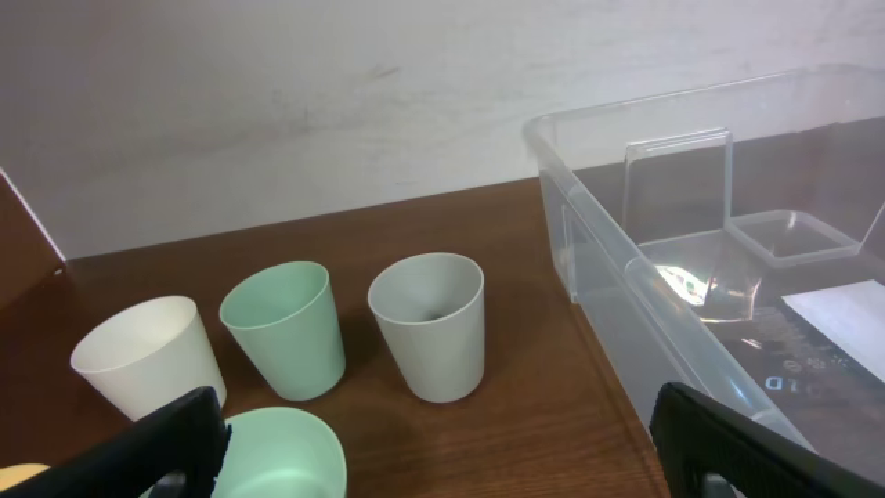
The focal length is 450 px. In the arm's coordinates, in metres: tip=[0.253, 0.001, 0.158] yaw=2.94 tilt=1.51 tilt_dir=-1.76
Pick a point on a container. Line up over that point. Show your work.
Container: pixel (714, 181)
Spot straight below the gripper: below the image
Gap right in the image ≈ 0.231 m
Gap up in the image ≈ 0.320 m
Image right, in the arm's axes = (cos(yaw), sin(yaw)) = (cos(2.94), sin(2.94)) = (-0.980, 0.200)
Image up, in the arm's axes = (-sin(yaw), cos(yaw)) = (-0.200, -0.980)
Move = gap right · image right + gap up · image up = 0.231 · (-0.980, 0.200) + 0.320 · (-0.200, -0.980) = (-0.290, -0.267) m
Goal = tip + move = (0.253, 0.001) + (-0.290, -0.267) = (-0.037, -0.266) m
Length of the move = √((-0.290)² + (-0.267)²) = 0.394 m
Lined up before moving (within 0.02 m)? 0.394 ≥ 0.02, so no
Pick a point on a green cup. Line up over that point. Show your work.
Green cup: pixel (281, 323)
Spot straight below the gripper: below the image
Gap right in the image ≈ -0.119 m
Gap up in the image ≈ 0.158 m
Image right, in the arm's axes = (cos(yaw), sin(yaw)) = (cos(2.94), sin(2.94)) = (-0.980, 0.200)
Image up, in the arm's axes = (-sin(yaw), cos(yaw)) = (-0.200, -0.980)
Move = gap right · image right + gap up · image up = -0.119 · (-0.980, 0.200) + 0.158 · (-0.200, -0.980) = (0.085, -0.179) m
Goal = tip + move = (0.253, 0.001) + (0.085, -0.179) = (0.338, -0.178) m
Length of the move = √(0.085² + (-0.179)²) = 0.198 m
Lined up before moving (within 0.02 m)? 0.198 ≥ 0.02, so no
